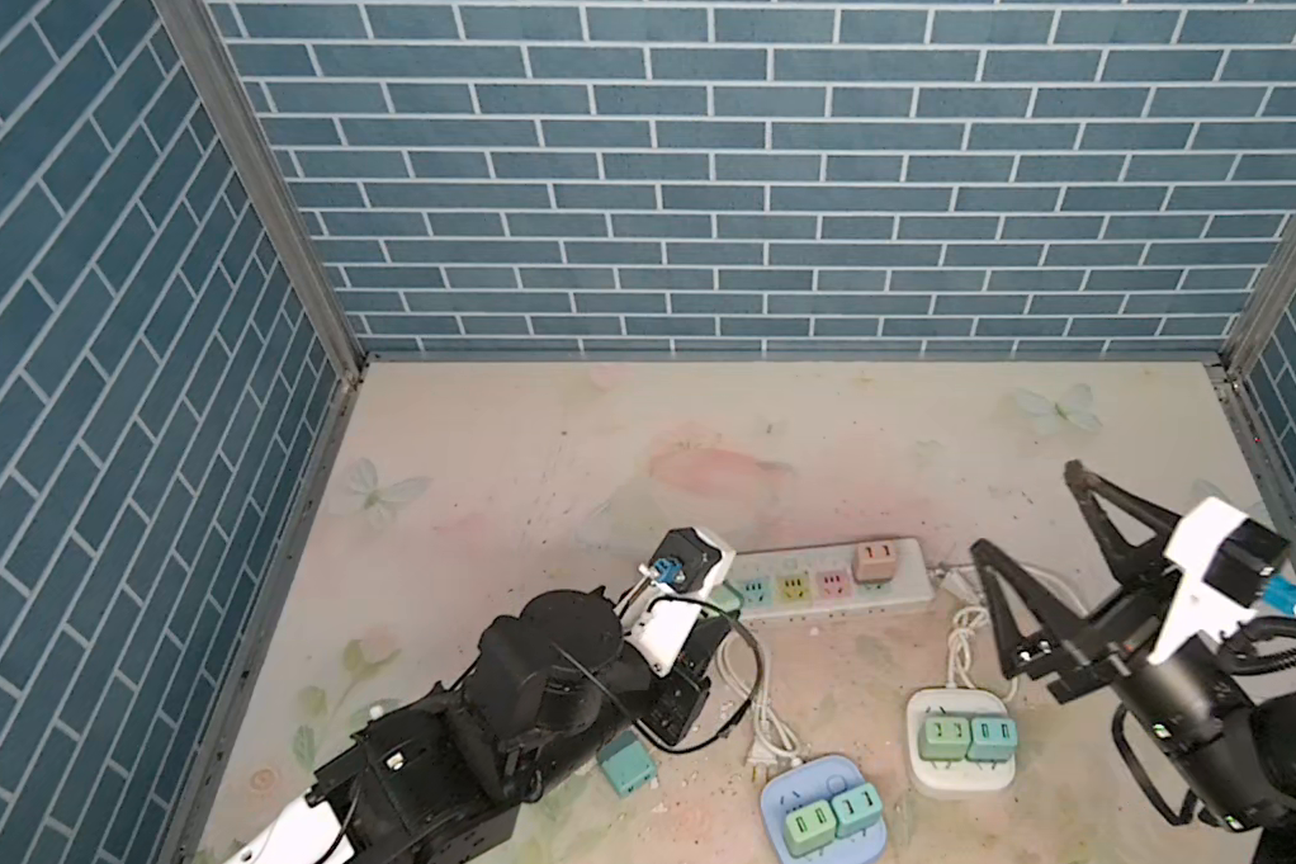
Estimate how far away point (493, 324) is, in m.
1.24
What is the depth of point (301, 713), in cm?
92.7
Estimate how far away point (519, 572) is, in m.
1.05
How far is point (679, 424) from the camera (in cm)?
116.4
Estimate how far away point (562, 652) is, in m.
0.47
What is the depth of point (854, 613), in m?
0.98
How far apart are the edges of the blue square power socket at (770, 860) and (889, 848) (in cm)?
10.5
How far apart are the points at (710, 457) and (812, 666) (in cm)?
29.0
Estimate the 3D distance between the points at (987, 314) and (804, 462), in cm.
32.4
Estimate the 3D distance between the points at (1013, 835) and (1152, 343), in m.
0.71
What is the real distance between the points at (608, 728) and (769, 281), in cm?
72.9
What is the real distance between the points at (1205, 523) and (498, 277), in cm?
93.4
